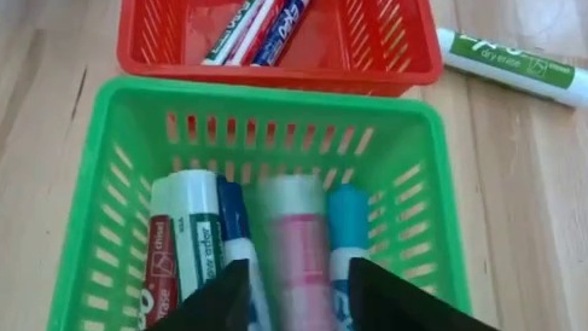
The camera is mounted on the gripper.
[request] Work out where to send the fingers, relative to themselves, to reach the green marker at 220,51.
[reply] Left by 3.3 centimeters, then up by 6.3 centimeters, then forward by 10.6 centimeters
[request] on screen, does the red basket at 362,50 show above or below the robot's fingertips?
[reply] Above
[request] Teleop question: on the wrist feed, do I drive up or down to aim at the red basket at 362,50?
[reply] Up
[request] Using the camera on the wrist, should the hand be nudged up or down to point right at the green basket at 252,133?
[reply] Up
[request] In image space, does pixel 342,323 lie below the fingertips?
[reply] Yes
